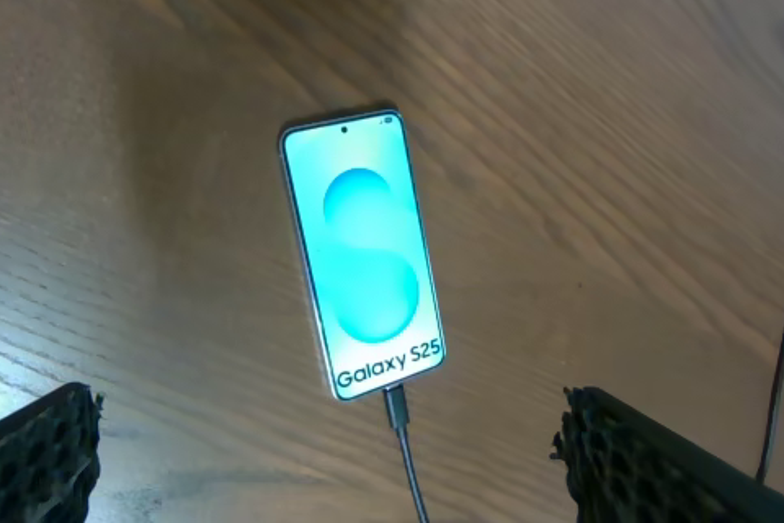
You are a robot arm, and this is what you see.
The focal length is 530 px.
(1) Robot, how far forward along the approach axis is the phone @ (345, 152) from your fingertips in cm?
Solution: 19
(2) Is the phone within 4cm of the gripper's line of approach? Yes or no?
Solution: Yes.
